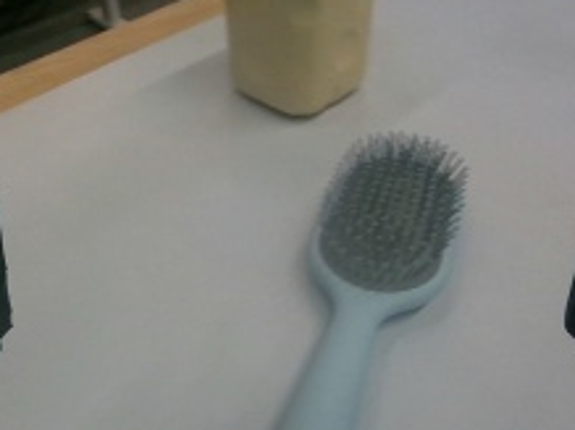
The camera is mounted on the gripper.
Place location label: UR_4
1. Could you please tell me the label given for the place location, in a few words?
UR_4
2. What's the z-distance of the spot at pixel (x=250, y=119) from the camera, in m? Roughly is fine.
0.42 m.
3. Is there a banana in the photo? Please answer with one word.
No
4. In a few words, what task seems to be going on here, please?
Possibly picking up the hairbrush
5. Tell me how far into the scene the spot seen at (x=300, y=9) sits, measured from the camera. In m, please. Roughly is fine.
0.35 m.
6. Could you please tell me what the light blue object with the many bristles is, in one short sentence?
It is a hairbrush.
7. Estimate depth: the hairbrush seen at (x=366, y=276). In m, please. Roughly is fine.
0.28 m.
